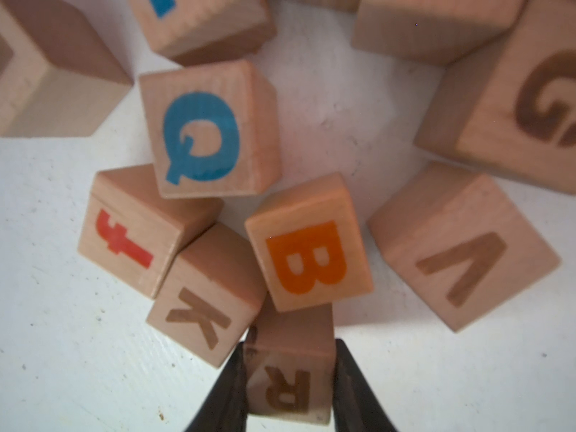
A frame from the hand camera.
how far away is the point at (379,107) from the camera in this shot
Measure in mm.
79 mm
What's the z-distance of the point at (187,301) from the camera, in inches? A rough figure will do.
3 in
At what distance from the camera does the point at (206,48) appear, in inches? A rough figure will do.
3 in
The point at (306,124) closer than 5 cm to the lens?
no
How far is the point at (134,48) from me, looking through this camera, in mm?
90 mm
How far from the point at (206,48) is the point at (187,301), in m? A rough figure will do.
0.07 m
